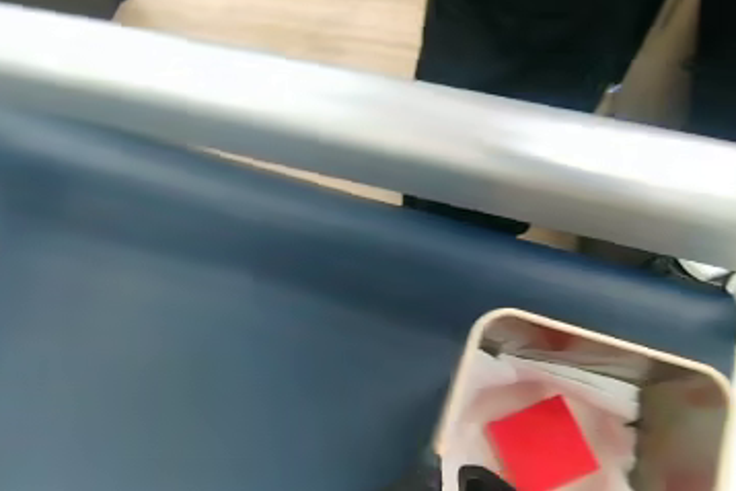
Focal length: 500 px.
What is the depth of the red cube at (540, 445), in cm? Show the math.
Physical size ≈ 3.0 cm
Edge pixels: (525, 408), (559, 487)
Apparent size = √((559 − 525)² + (487 − 408)²) = 86 px
Depth = focal length × physical size ÷ apparent size = 500 × 3.0 ÷ 86 = 17.4 cm
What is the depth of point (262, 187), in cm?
26.1
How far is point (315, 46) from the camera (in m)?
1.27
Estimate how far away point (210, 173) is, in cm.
26.5
